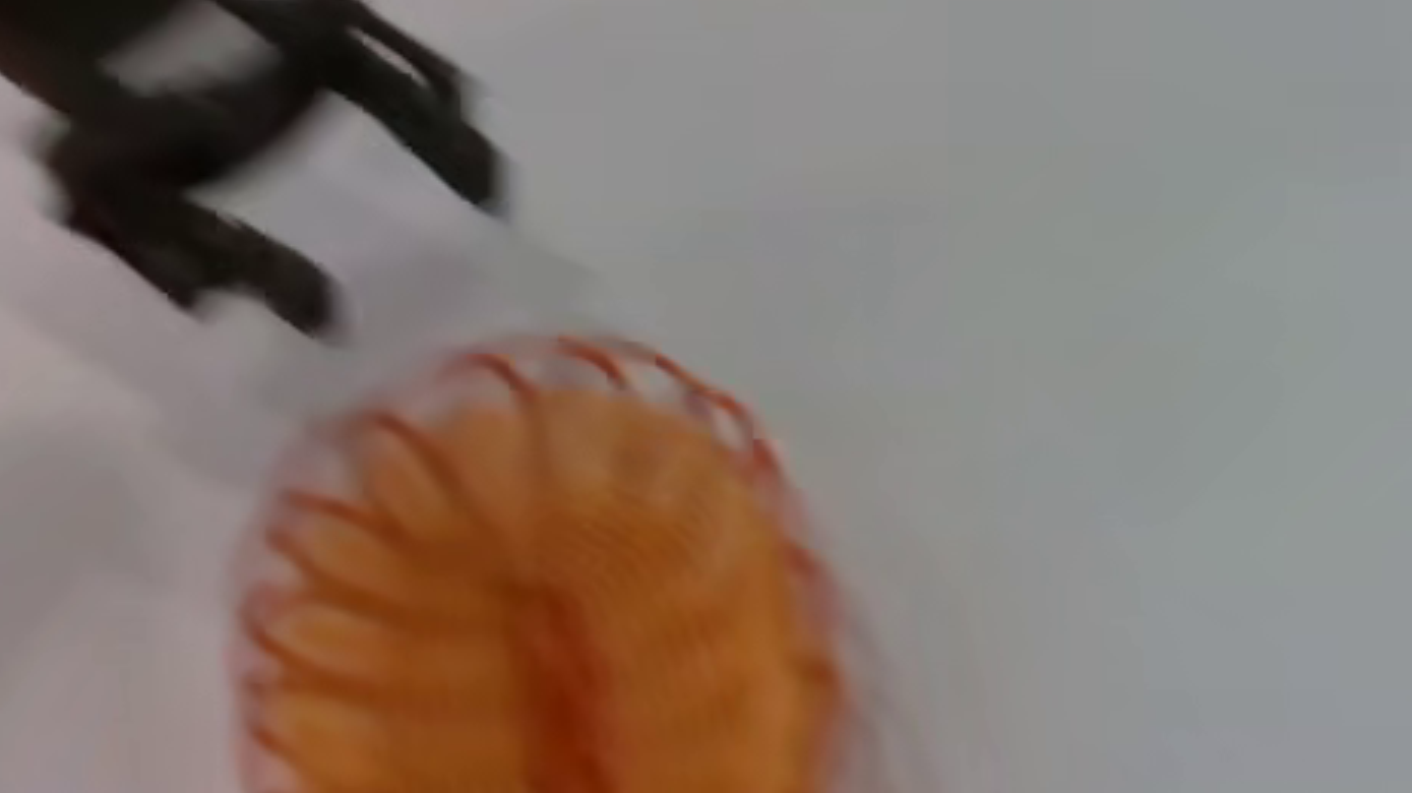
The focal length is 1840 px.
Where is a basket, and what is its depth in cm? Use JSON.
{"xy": [538, 678], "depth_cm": 44.8}
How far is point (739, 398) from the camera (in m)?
0.52
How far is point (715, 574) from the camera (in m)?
0.45
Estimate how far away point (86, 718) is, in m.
0.45
